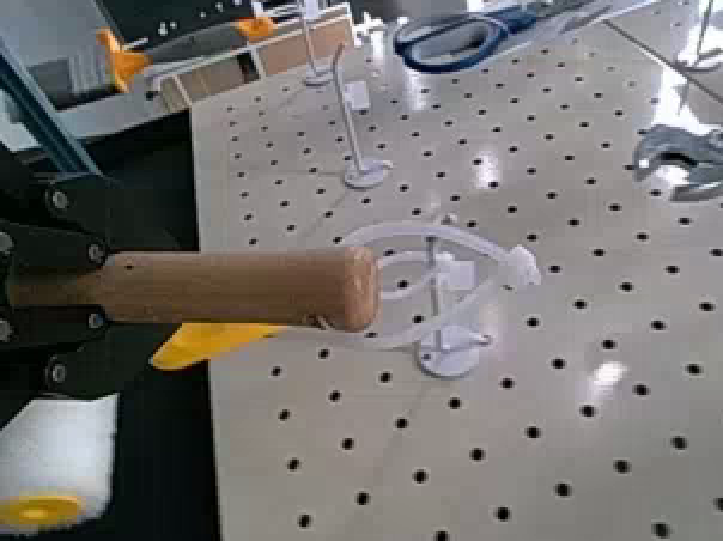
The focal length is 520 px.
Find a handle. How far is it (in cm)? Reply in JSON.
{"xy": [302, 288], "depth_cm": 10.4}
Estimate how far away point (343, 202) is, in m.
0.383
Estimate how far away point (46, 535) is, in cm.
28.0
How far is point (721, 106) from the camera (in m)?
0.376
